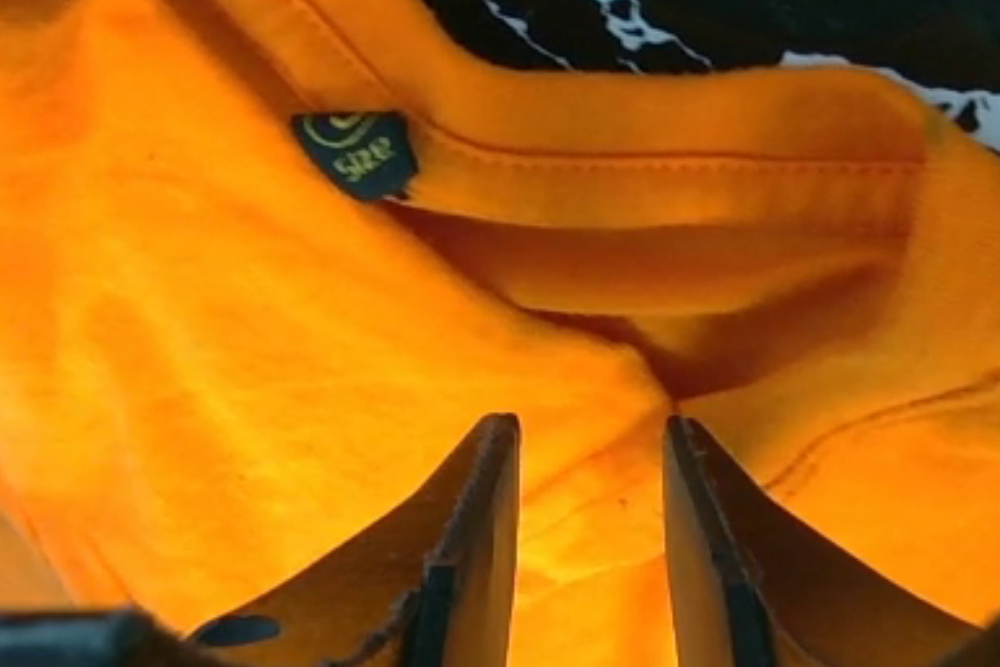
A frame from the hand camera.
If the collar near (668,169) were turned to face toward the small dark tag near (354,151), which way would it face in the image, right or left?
left
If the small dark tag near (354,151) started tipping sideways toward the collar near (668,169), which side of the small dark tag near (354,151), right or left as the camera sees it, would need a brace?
right
